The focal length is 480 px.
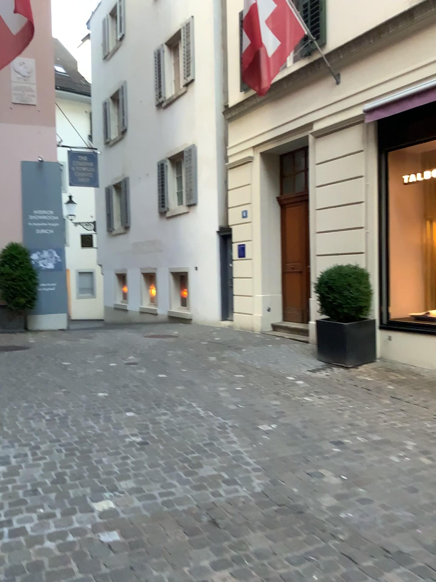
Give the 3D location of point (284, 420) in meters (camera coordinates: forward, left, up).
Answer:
(4.29, -0.59, -1.20)

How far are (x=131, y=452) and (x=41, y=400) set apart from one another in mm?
1631

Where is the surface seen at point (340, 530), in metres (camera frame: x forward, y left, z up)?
(2.50, -0.64, -1.27)

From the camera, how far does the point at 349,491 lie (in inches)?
116

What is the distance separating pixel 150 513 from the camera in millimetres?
2578

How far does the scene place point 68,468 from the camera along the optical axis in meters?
3.07

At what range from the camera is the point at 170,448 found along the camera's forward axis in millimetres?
3521

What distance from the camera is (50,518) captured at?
8.11 feet

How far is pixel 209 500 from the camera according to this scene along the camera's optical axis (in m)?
2.76

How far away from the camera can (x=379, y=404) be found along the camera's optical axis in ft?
16.2

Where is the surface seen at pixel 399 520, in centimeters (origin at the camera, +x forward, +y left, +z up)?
(263, -99, -128)

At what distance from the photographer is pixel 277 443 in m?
3.72

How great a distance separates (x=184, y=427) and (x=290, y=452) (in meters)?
0.92

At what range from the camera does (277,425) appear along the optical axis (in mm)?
4156
